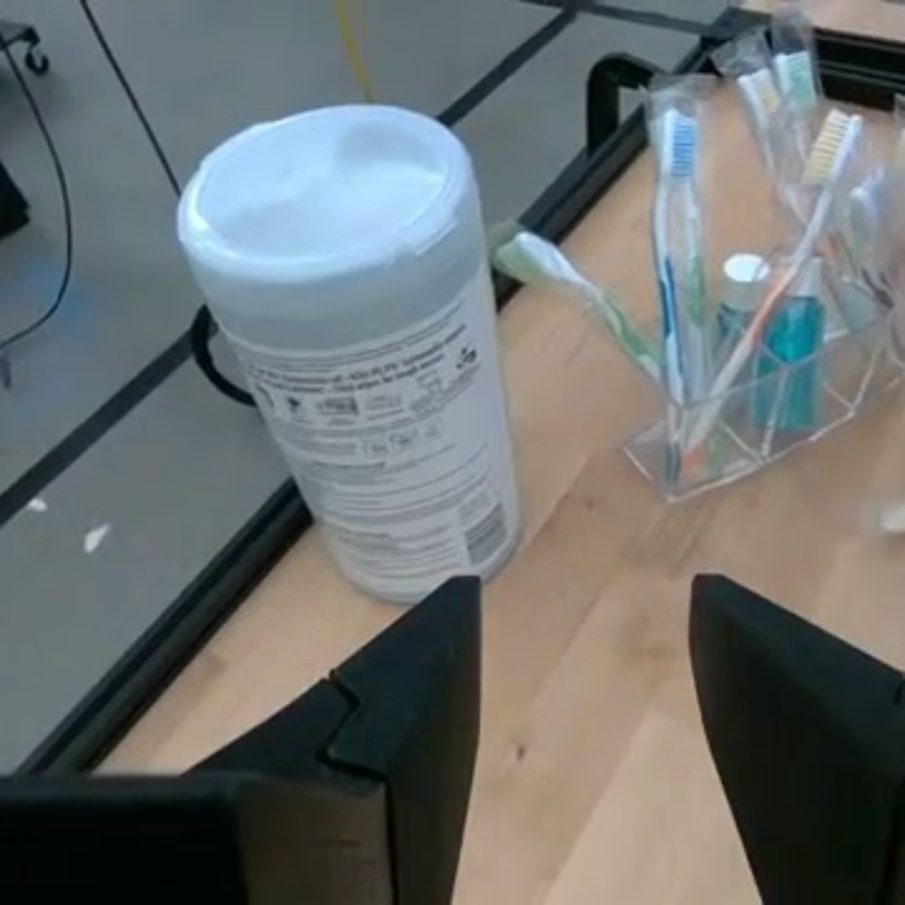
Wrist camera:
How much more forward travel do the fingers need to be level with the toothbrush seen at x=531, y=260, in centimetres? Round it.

26

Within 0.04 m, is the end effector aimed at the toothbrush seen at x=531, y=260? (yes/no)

yes

